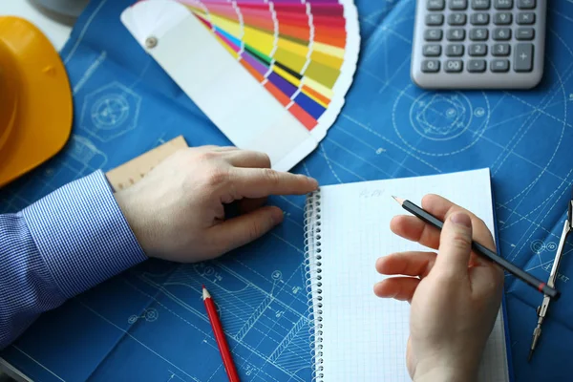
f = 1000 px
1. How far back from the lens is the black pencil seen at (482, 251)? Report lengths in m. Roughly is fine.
0.82 meters.
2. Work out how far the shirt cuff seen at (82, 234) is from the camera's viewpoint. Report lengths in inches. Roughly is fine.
Close to 37 inches.
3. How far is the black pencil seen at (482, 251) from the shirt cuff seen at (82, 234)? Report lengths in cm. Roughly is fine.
About 37 centimeters.
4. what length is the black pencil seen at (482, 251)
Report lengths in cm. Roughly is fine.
It comes to about 16 centimeters.
